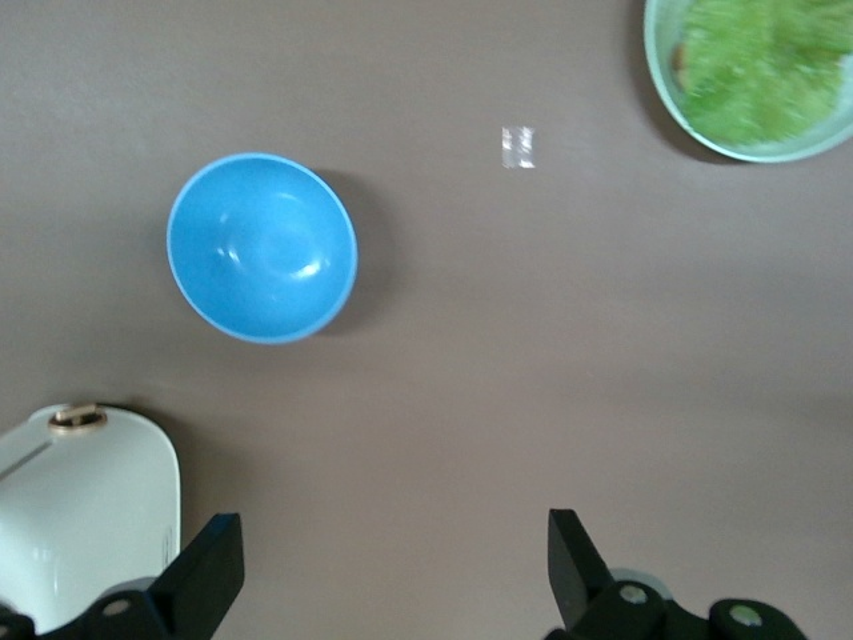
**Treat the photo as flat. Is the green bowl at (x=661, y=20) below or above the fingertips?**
above

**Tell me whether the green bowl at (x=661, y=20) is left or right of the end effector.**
right

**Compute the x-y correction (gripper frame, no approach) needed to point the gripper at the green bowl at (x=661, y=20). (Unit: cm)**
17.4 to the right; 26.1 up

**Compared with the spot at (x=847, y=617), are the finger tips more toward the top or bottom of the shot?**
top

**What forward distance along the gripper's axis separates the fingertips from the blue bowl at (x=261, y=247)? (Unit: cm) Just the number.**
25.8

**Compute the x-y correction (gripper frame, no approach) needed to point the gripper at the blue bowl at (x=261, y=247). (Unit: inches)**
4.9 to the left; 4.0 up

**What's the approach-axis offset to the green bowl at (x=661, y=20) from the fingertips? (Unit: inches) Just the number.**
8.8

